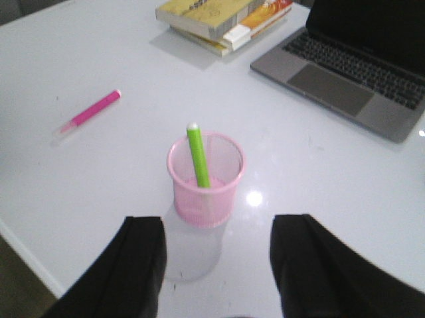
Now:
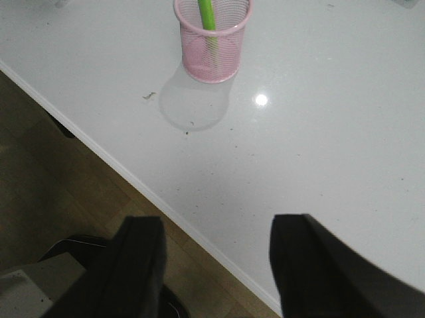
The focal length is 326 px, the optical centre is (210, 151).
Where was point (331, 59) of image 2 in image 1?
[325, 202]
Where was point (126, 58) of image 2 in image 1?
[117, 198]
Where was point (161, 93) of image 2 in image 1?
hidden
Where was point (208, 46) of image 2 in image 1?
[200, 198]
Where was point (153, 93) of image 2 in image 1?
hidden
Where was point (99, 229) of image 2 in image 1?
out of view
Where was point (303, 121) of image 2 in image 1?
hidden
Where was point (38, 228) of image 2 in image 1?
out of view
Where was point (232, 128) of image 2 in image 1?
[224, 282]
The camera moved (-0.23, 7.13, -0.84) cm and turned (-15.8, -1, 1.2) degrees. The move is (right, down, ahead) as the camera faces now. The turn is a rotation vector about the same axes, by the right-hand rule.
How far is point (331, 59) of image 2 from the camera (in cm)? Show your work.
Same point in image 1: (325, 202)
Lens distortion: small
Without the rotation = (325, 202) rotated by (15.8, 1, -1.2) degrees = (331, 109)
Parallax in y = 109 - 59 = 50 px
Pixels from centre = 109 - 151 = -42 px
Depth = (focal length * move down - pixels from centre * move ahead) / parallax = (326 * 7.13 - (-42) * (-0.84)) / 50 = (2324.38 - 35.28) / 50 = 2289.1 / 50 = 45.8 cm
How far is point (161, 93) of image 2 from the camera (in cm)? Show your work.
Same point in image 1: hidden, so can't triangulate
Depth by eye ≈ 43.8 cm
